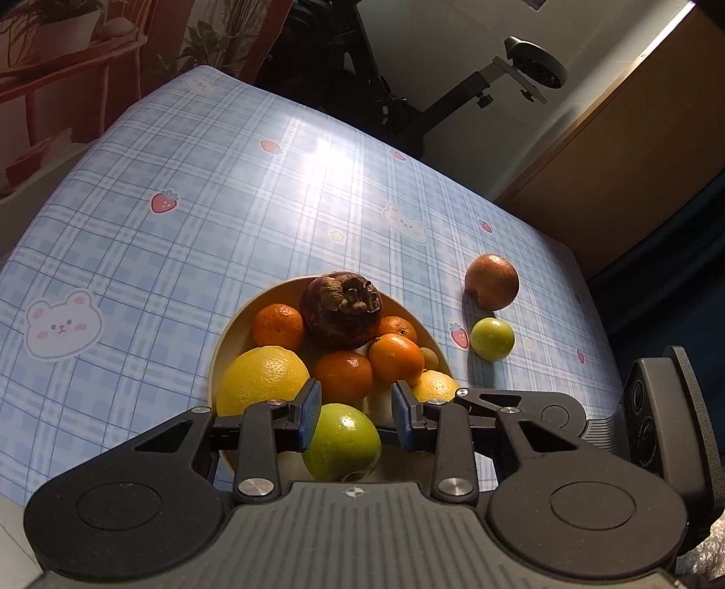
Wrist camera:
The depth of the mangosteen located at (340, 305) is 8.6 inches.
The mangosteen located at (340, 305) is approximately 2.2 inches in width.
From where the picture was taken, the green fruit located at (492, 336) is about 12.7 inches away.
